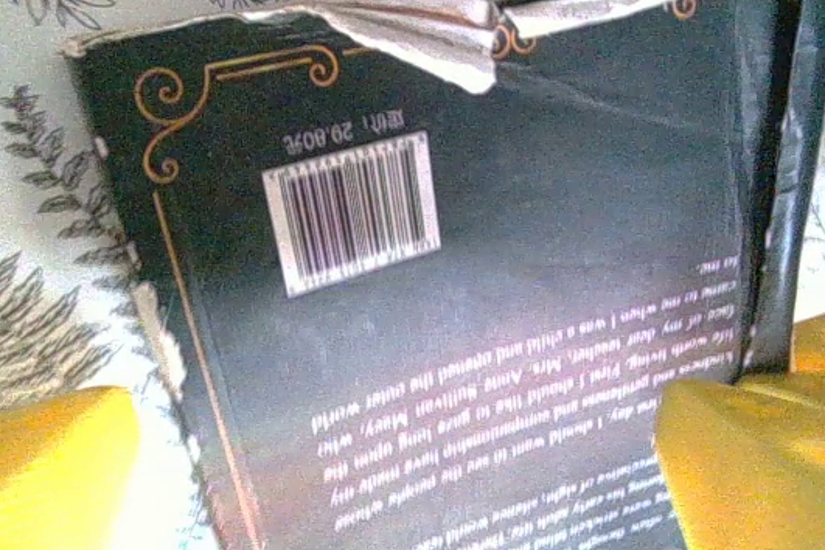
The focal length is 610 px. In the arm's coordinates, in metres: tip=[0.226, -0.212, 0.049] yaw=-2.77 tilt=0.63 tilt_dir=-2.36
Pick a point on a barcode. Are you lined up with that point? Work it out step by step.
Barcode: pixel (351, 210)
Where the gripper would land if lowered straight down: (334, 358)
Error right in the image ≈ 0.003 m
Error up in the image ≈ 0.028 m
Image right, in the arm's axes = (cos(yaw), sin(yaw)) = (cos(-2.77), sin(-2.77)) = (-0.932, -0.363)
Image up, in the arm's axes = (-sin(yaw), cos(yaw)) = (0.363, -0.932)
Move = error right · image right + error up · image up = 0.003 · (-0.932, -0.363) + 0.028 · (0.363, -0.932) = (0.007, -0.027) m
New position = tip + move = (0.226, -0.212) + (0.007, -0.027) = (0.233, -0.239) m
Length of the move = √(0.007² + (-0.027)²) = 0.028 m
Lined up (within 0.02 m)? 0.028 ≥ 0.02, so no
